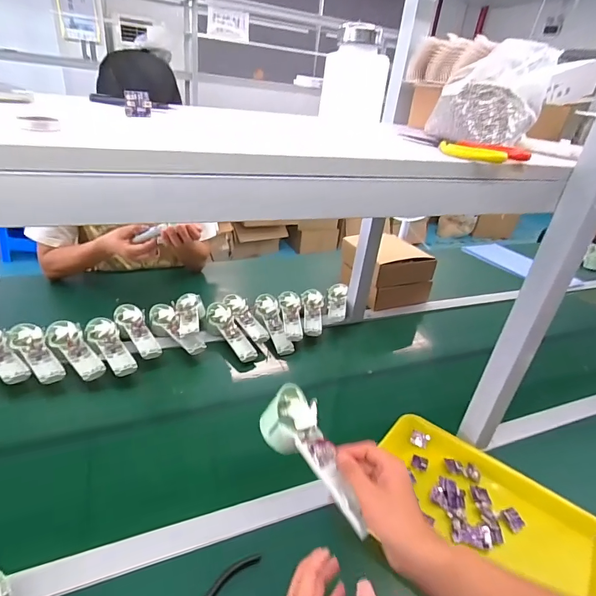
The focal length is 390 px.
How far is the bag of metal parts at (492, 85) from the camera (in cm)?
52.9
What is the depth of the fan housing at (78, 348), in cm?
77.3
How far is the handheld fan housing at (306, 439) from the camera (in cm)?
44.7
